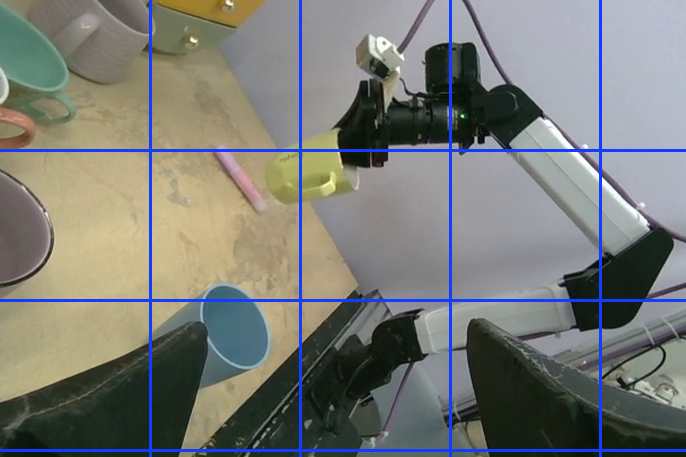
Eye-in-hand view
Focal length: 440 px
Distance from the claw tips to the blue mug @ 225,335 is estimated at 12 inches.
